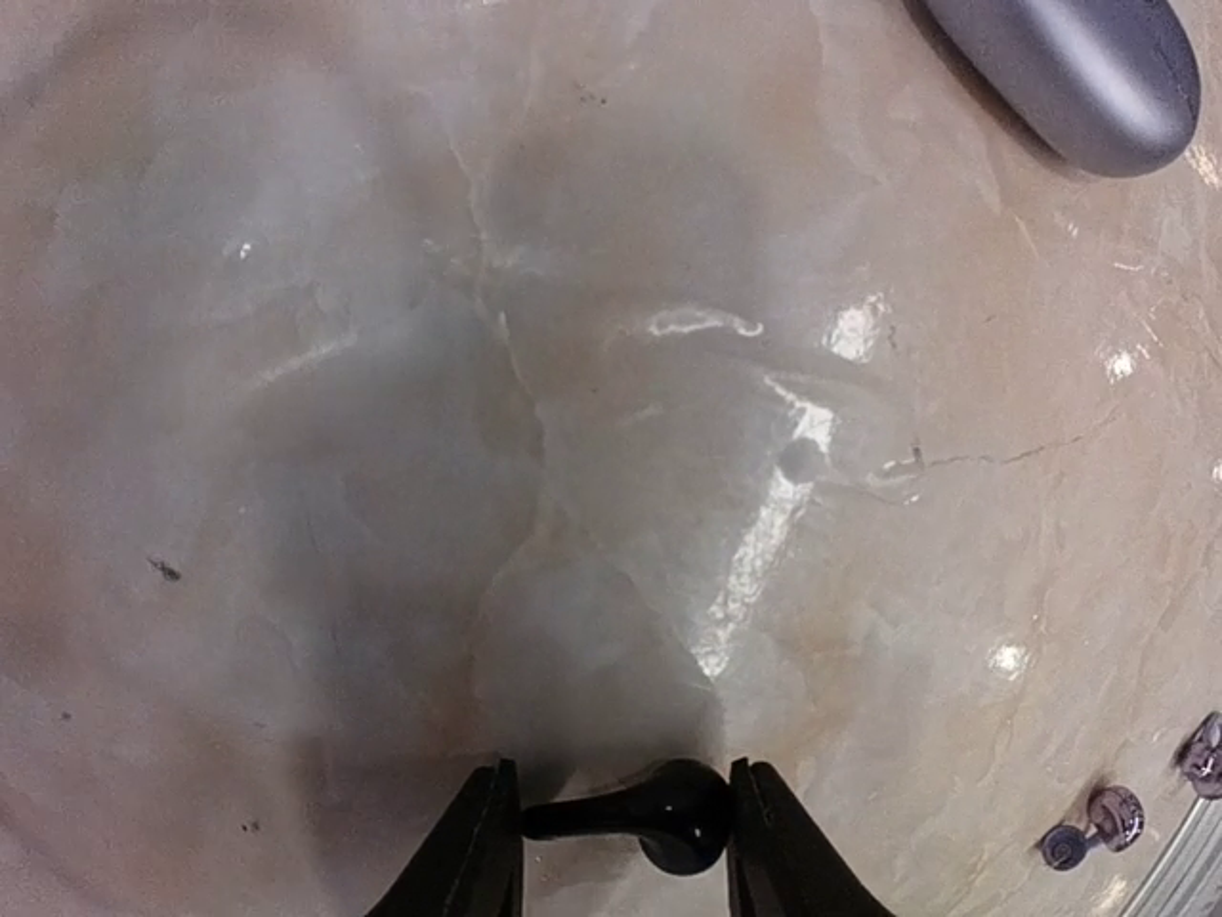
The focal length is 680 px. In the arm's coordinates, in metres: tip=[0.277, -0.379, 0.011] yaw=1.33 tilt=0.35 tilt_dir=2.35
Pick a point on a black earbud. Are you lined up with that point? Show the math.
Black earbud: at (680, 810)
Spot straight below the gripper: (621, 793)
Gap right in the picture ≈ 0.009 m
Gap up in the picture ≈ -0.002 m
Picture right, in the arm's axes = (cos(yaw), sin(yaw)) = (cos(1.33), sin(1.33)) = (0.238, 0.971)
Picture up, in the arm's axes = (-sin(yaw), cos(yaw)) = (-0.971, 0.238)
Move = gap right * picture right + gap up * picture up = 0.009 * (0.238, 0.971) + (-0.002) * (-0.971, 0.238) = (0.004, 0.008) m
Goal = tip + move = (0.277, -0.379) + (0.004, 0.008) = (0.281, -0.371) m
Length of the move = sqrt(0.004^2 + 0.008^2) = 0.009 m
Lined up (within 0.02 m)? 0.009 < 0.02, so yes
